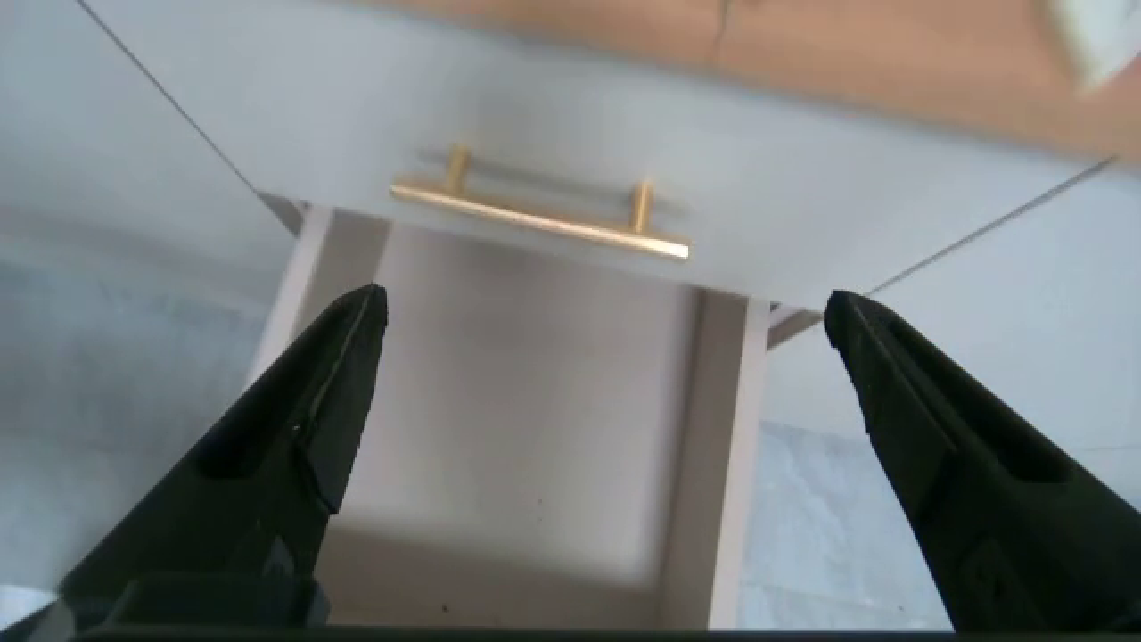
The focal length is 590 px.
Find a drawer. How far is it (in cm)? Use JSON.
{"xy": [817, 195], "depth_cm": 26.4}
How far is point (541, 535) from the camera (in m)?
0.515
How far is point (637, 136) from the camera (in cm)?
24.3
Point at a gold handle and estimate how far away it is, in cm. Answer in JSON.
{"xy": [632, 238], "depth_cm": 29.9}
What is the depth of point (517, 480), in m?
0.524
